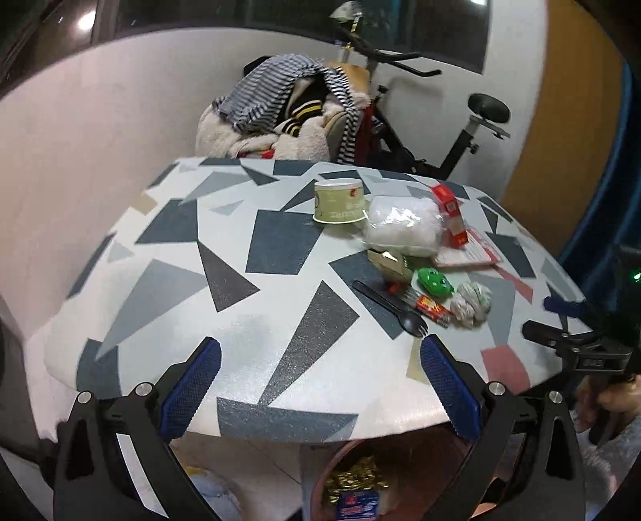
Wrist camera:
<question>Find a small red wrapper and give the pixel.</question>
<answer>x=431, y=309</answer>
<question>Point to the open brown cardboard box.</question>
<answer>I can't find the open brown cardboard box in this picture.</answer>
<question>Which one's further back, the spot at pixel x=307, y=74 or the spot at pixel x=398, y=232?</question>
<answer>The spot at pixel x=307, y=74</answer>
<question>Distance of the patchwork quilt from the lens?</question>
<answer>This photo doesn't show any patchwork quilt.</answer>
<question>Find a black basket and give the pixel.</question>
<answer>I can't spot any black basket.</answer>
